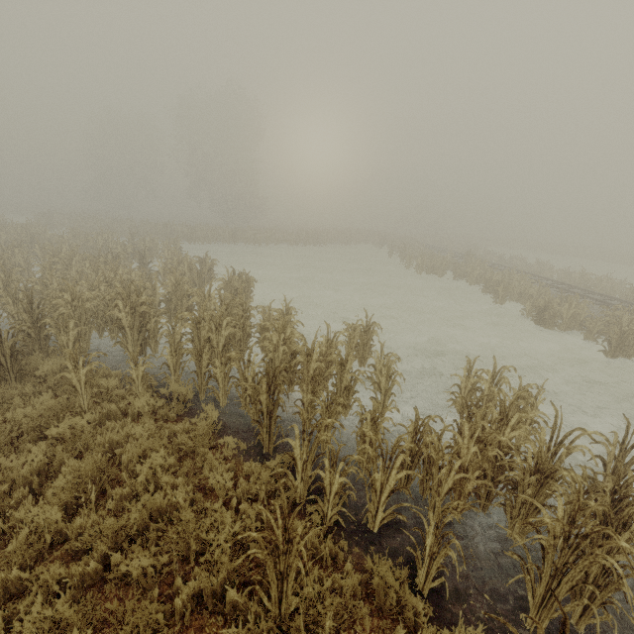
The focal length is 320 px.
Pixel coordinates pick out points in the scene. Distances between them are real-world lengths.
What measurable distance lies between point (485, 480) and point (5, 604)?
6133 millimetres

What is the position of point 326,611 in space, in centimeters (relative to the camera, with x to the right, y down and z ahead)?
(10, 305, 328)

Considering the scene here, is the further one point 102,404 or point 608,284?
point 608,284

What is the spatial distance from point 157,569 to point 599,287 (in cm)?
2691

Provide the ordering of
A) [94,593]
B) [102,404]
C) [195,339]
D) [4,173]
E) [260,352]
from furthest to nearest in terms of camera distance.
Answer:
[4,173] → [260,352] → [195,339] → [102,404] → [94,593]

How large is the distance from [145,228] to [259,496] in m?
33.8

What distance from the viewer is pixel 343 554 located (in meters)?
3.99

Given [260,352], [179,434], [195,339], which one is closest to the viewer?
[179,434]

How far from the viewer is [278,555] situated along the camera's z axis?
314cm

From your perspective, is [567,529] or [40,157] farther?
[40,157]

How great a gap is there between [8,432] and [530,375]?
521 inches

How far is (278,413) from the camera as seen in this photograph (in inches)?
280

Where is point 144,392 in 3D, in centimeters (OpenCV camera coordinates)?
(-362, 159, 664)

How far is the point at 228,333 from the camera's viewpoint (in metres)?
8.35

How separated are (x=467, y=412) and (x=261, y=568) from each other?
13.4ft

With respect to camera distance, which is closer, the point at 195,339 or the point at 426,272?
the point at 195,339

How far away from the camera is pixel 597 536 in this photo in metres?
3.50

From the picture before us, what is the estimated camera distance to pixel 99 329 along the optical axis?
32.4 feet

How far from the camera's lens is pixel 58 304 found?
891 centimetres

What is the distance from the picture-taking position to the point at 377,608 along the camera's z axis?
3.70m

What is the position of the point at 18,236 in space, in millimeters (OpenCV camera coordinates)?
(-18490, -4998, 19625)
